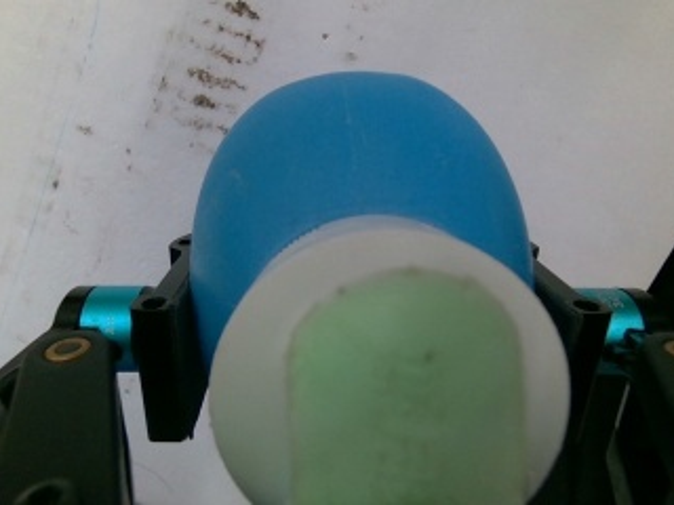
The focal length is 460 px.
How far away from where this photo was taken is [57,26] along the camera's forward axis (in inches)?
8.02

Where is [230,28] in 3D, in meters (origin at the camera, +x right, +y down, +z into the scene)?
(-0.049, -0.104, 0.207)

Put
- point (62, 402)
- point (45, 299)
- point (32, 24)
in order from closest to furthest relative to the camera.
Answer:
point (62, 402), point (32, 24), point (45, 299)

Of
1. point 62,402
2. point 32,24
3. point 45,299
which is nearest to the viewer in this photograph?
point 62,402

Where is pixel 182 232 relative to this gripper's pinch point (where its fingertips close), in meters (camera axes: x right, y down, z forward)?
(-0.081, -0.016, 0.111)

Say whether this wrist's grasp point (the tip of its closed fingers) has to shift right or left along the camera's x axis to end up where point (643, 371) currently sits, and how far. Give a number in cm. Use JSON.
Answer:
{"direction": "right", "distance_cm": 4.4}

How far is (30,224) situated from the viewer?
0.221 metres

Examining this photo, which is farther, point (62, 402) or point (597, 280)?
point (597, 280)

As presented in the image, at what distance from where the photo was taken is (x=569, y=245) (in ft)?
0.762

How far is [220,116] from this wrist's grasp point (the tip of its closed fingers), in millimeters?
137

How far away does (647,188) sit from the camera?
228 mm

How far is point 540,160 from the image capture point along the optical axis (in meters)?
0.224

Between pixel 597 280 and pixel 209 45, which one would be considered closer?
pixel 209 45

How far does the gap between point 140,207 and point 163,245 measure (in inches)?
0.86

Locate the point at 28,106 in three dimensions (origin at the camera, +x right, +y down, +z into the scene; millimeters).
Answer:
(-150, -71, 210)

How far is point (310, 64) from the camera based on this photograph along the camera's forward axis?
211 millimetres

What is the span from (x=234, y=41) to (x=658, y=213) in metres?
0.219

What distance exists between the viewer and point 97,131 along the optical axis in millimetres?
213

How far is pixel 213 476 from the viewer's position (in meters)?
0.251

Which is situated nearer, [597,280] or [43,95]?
[43,95]

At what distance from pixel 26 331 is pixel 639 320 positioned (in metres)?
0.266

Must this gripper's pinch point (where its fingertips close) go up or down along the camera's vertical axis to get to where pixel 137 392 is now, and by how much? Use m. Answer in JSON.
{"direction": "down", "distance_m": 0.070}

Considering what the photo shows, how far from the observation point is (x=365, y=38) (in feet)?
0.688

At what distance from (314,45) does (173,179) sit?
9.3cm

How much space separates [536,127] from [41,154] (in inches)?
9.45

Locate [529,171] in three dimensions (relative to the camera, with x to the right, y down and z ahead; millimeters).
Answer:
(92, -39, 224)

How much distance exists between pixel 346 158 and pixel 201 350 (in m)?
0.046
